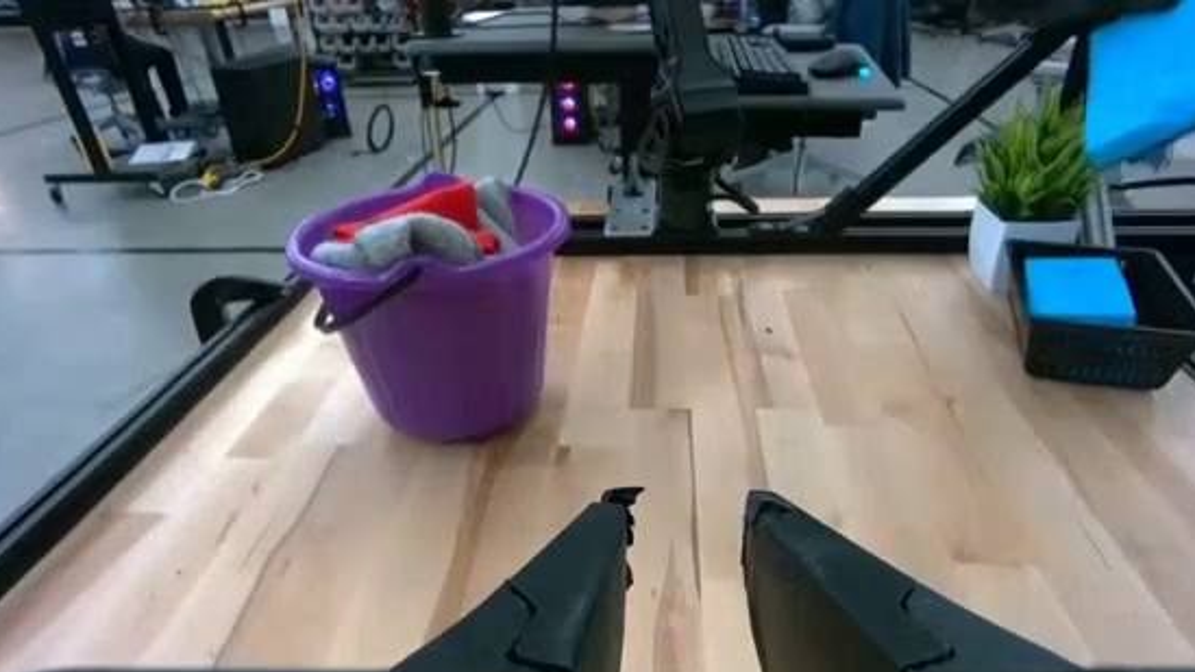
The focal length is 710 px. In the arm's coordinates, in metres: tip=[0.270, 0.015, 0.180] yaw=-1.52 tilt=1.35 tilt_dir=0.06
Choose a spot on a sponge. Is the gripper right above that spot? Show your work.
Sponge: at (1172, 68)
Where the gripper would land: below the picture
Error right in the picture ≈ 0.233 m
Error up in the picture ≈ 0.258 m
Picture right, in the arm's axes = (cos(yaw), sin(yaw)) = (cos(-1.52), sin(-1.52)) = (0.051, -0.999)
Picture up, in the arm's axes = (-sin(yaw), cos(yaw)) = (0.999, 0.051)
Move = error right * picture right + error up * picture up = 0.233 * (0.051, -0.999) + 0.258 * (0.999, 0.051) = (0.270, -0.220) m
Target = tip + move = (0.270, 0.015) + (0.270, -0.220) = (0.540, -0.205) m
Length of the move = sqrt(0.270^2 + (-0.220)^2) = 0.348 m
Lined up (within 0.02 m)? 0.348 >= 0.02, so no
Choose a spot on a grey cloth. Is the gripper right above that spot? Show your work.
Grey cloth: at (410, 235)
Where the gripper would land: below the picture
Error right in the picture ≈ -0.117 m
Error up in the picture ≈ 0.255 m
Picture right, in the arm's axes = (cos(yaw), sin(yaw)) = (cos(-1.52), sin(-1.52)) = (0.051, -0.999)
Picture up, in the arm's axes = (-sin(yaw), cos(yaw)) = (0.999, 0.051)
Move = error right * picture right + error up * picture up = -0.117 * (0.051, -0.999) + 0.255 * (0.999, 0.051) = (0.249, 0.130) m
Target = tip + move = (0.270, 0.015) + (0.249, 0.130) = (0.519, 0.145) m
Length of the move = sqrt(0.249^2 + 0.130^2) = 0.281 m
Lined up (within 0.02 m)? 0.281 >= 0.02, so no
